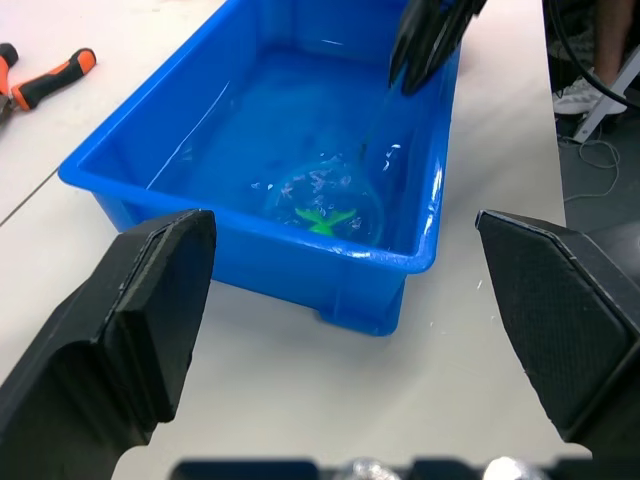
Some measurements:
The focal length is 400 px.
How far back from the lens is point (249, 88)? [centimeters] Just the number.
35.0
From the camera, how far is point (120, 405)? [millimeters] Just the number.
61
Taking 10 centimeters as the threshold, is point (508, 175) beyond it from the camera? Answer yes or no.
yes
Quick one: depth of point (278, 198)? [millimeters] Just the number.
277
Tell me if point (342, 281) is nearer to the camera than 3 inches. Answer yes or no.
no
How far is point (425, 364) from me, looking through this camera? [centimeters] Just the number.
23.0
